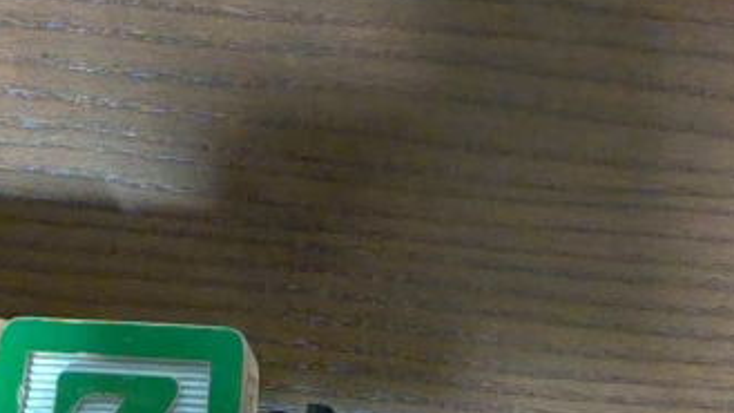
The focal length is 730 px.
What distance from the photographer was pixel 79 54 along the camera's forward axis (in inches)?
4.29

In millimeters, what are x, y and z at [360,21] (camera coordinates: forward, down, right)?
(113, -29, -1)

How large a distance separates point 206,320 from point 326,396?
0.074 ft

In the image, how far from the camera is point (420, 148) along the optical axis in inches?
4.52

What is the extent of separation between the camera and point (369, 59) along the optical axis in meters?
0.114

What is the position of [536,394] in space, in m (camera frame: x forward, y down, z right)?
(0.118, 0.030, 0.026)

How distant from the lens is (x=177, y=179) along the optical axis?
0.111 metres

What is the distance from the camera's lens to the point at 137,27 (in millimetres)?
110

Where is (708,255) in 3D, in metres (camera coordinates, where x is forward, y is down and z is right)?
(0.120, 0.008, 0.053)

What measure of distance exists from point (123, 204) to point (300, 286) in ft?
0.101

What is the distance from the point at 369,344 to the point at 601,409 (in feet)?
0.125

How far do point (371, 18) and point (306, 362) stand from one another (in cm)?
5.5

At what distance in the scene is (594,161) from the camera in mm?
118

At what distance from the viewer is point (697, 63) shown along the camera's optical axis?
11.9cm

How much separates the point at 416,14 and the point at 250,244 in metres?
0.044

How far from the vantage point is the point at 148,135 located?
0.111 m

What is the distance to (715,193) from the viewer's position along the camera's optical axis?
0.120 metres
